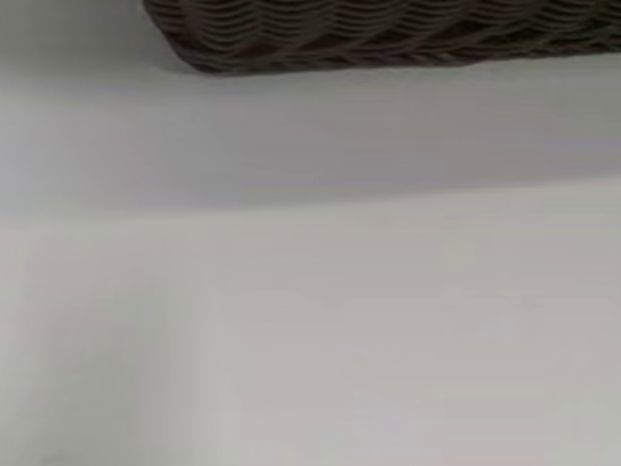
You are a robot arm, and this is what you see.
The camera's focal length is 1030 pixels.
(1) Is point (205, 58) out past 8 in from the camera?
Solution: yes
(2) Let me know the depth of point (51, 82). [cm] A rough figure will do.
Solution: approximately 32 cm
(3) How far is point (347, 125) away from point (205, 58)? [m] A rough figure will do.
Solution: approximately 0.05 m
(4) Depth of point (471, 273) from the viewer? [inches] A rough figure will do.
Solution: approximately 12 in
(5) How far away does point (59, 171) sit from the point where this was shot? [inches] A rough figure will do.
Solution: approximately 12 in
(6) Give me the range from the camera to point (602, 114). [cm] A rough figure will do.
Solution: approximately 32 cm
